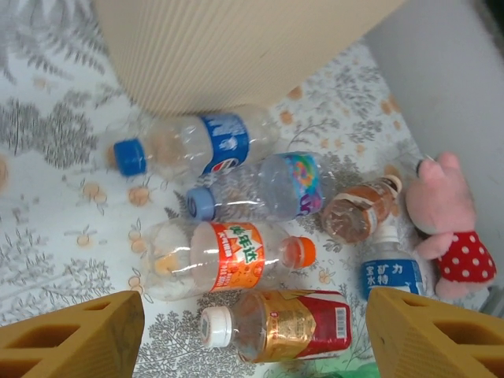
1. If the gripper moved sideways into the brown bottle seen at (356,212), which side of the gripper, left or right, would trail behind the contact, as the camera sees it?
left
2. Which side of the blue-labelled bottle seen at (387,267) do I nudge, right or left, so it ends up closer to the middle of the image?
right
